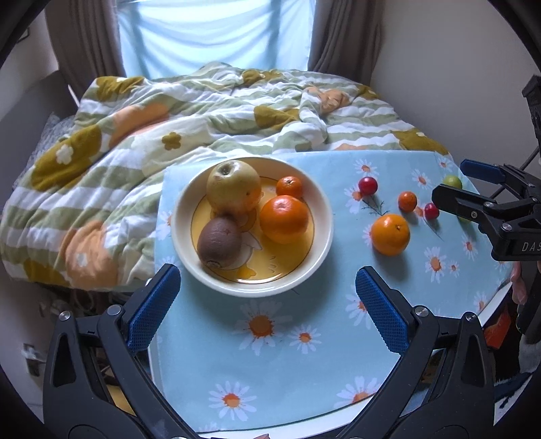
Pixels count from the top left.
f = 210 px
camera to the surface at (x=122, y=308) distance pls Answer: 0.064 m
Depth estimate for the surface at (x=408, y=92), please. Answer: 0.871 m
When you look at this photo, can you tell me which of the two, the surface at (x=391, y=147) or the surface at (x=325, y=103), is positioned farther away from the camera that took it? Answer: the surface at (x=325, y=103)
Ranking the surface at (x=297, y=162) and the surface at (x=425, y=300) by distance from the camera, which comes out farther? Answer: the surface at (x=297, y=162)
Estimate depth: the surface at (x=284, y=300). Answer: 0.224 m
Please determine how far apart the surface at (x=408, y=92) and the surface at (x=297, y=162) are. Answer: 1.091 m
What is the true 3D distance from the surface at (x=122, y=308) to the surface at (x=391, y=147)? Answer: 0.782 m
